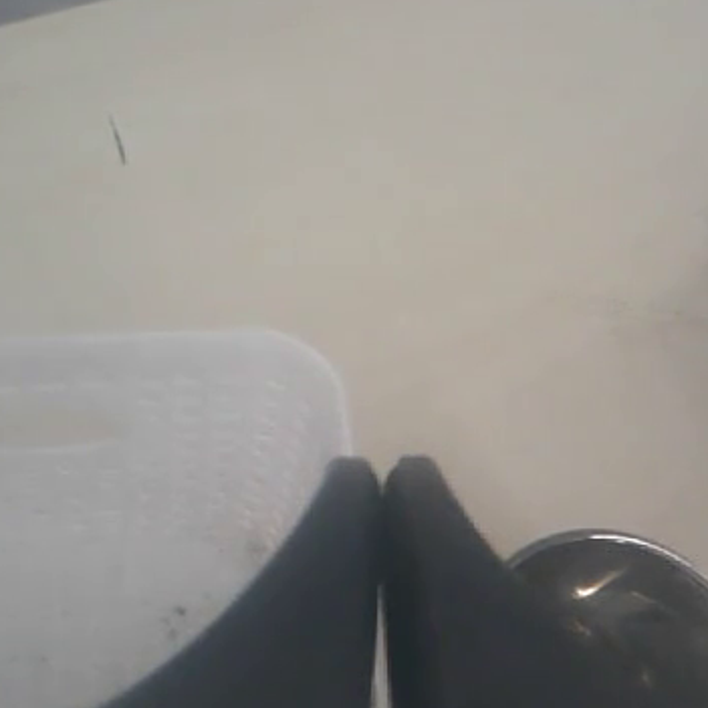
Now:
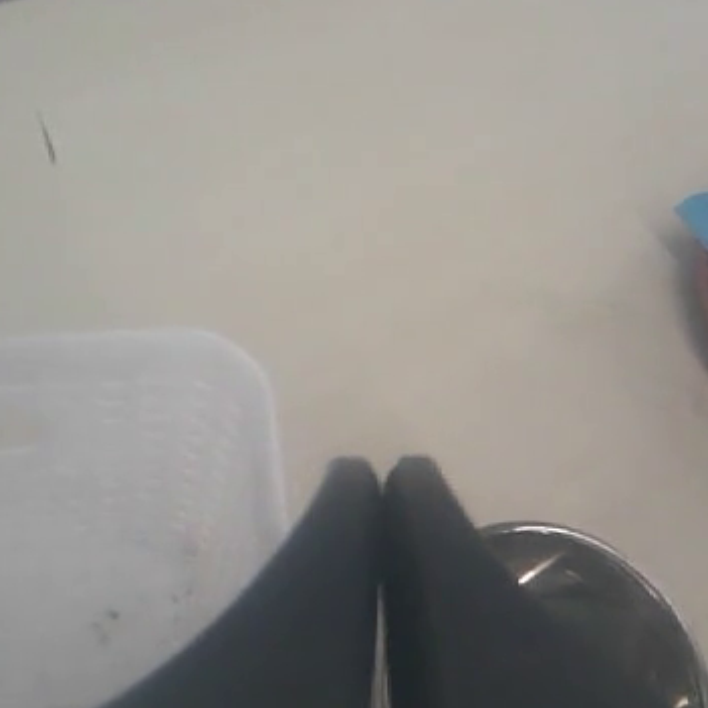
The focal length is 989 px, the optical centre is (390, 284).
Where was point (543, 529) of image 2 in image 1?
[612, 538]
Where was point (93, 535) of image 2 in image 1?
[162, 531]
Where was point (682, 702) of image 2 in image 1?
out of view
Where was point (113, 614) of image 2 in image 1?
[181, 609]
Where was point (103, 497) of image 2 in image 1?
[173, 494]
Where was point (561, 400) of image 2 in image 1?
[625, 408]
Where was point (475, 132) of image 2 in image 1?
[538, 137]
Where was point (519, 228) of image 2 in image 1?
[582, 234]
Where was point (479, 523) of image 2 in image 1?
[541, 530]
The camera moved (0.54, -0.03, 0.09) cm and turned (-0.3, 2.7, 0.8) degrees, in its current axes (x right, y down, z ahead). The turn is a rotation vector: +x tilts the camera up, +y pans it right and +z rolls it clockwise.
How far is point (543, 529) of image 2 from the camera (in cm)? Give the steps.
Same point in image 1: (612, 538)
Lens distortion: small
With the camera's turn undone = (612, 538) rotated by (0.3, -2.7, -0.8) degrees = (567, 527)
Parallax in x = 567 − 543 = 24 px
Pixels from centre = 567 − 390 = 177 px
Depth = (focal length × move right − pixels from centre × move ahead) ÷ parallax = (989 × 0.54 − 177 × 0.09) ÷ 24 = (534.06 − 15.93) ÷ 24 = 518.13 ÷ 24 = 21.6 cm
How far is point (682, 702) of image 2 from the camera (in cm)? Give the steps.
Same point in image 1: out of view, so can't triangulate
Depth ≈ 19.7 cm
